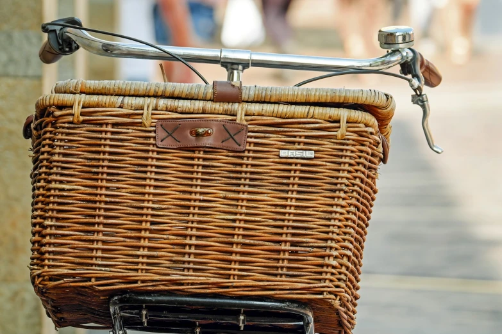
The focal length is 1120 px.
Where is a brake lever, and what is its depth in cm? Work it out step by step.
Position in the image: (420, 96)
Edges: (408, 49), (435, 151)
Size in the image = sqrt((435 - 408)^2 + (151 - 49)^2) = 106 px
Actual size: about 15.2 cm
Distance = focal length * actual size / size in the image = 1120 * 15.2 / 106 = 160.6 cm
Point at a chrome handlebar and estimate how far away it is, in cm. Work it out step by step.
Position in the image: (257, 59)
Edges: (49, 40), (440, 75)
Size in the image = sqrt((440 - 49)^2 + (75 - 40)^2) = 393 px
Actual size: about 55.6 cm
Distance = focal length * actual size / size in the image = 1120 * 55.6 / 393 = 158.5 cm
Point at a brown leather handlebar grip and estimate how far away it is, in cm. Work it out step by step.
Position in the image: (429, 72)
Edges: (418, 52), (436, 86)
Size in the image = sqrt((436 - 418)^2 + (86 - 52)^2) = 38 px
Actual size: about 5.7 cm
Distance = focal length * actual size / size in the image = 1120 * 5.7 / 38 = 168.0 cm
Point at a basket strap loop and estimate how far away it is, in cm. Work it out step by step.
Position in the image: (77, 109)
Edges: (76, 123), (79, 95)
Size in the image = sqrt((79 - 76)^2 + (123 - 95)^2) = 28 px
Actual size: about 3.9 cm
Distance = focal length * actual size / size in the image = 1120 * 3.9 / 28 = 156.0 cm
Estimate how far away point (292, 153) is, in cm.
149.4
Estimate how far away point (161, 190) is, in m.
1.50
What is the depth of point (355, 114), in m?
1.50
